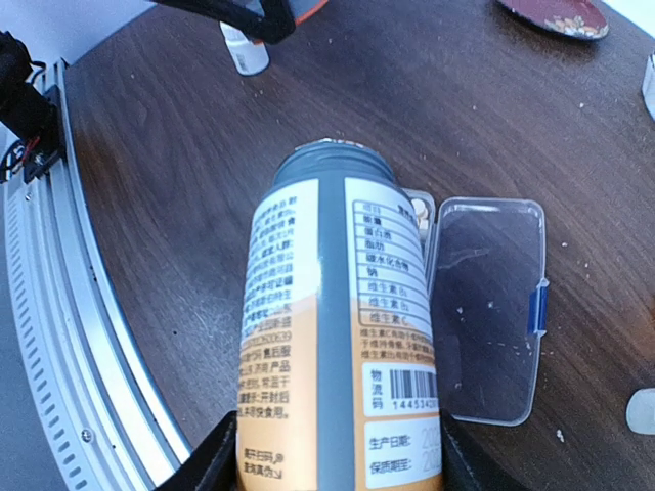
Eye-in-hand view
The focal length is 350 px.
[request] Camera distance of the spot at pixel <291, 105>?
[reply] About 278 mm.
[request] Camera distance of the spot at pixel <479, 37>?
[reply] About 292 mm.
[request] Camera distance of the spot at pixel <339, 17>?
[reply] About 328 mm.
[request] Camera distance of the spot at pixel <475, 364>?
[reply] About 181 mm.
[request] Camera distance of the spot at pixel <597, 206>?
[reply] About 206 mm.
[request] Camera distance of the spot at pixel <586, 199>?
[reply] About 209 mm.
